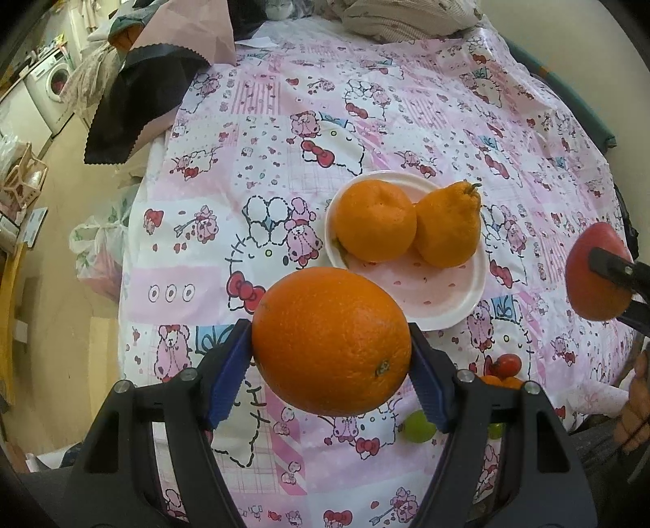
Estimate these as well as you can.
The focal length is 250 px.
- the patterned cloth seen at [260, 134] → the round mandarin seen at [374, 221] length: 22.3 cm
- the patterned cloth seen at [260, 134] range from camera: 31.5 cm
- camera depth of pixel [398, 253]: 23.3 cm
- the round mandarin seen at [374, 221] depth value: 21.4 cm
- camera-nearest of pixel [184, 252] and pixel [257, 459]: Pixel [257, 459]
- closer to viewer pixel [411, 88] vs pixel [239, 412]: Pixel [239, 412]
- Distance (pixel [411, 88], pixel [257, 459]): 67.2 cm
